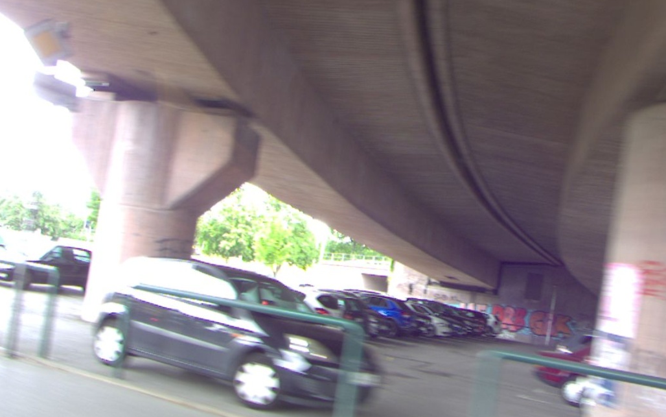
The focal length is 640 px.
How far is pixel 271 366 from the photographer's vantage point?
6549 millimetres

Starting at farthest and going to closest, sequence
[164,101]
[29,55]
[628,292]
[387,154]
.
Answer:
[387,154] → [164,101] → [628,292] → [29,55]

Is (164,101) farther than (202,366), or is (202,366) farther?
(164,101)

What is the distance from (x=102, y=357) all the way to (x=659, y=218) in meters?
7.52

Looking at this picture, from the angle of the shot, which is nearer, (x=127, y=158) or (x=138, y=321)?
(x=138, y=321)

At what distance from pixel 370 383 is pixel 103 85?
10.3m

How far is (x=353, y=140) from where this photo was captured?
72.6 feet

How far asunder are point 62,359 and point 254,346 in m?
2.72

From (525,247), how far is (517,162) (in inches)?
716

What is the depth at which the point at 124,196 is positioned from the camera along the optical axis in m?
13.7

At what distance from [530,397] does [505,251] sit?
1147 inches

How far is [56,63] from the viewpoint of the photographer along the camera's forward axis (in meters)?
7.87

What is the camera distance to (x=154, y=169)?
1373 centimetres

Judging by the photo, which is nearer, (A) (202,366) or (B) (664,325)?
(A) (202,366)

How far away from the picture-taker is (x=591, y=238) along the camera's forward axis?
20.8 m

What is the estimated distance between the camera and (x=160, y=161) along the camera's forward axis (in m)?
13.8

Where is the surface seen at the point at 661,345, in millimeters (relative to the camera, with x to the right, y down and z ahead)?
(4407, 1742, 8015)

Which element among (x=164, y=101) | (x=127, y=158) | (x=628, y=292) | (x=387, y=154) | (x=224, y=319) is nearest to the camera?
(x=224, y=319)

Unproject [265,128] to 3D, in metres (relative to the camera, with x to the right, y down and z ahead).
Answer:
(-1.51, -1.77, 15.49)

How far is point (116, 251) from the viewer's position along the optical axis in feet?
44.6

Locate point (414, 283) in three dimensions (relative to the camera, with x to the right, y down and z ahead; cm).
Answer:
(623, 548, 4838)

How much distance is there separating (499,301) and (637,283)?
3792cm

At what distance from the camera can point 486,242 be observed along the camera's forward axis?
38748mm
